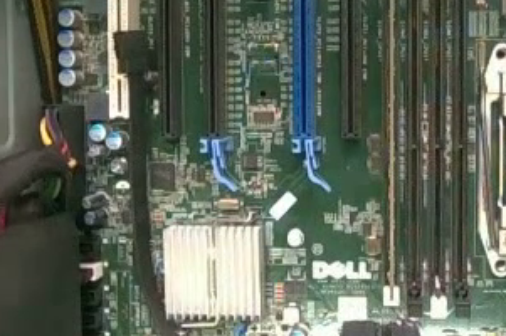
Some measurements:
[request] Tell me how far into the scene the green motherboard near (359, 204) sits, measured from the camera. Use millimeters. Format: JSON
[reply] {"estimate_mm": 301}
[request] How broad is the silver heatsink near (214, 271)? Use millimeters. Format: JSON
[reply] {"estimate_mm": 44}
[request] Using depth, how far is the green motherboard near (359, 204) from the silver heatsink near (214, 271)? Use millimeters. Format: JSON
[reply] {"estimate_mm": 72}
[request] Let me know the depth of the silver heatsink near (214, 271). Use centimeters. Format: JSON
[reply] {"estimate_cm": 29.8}
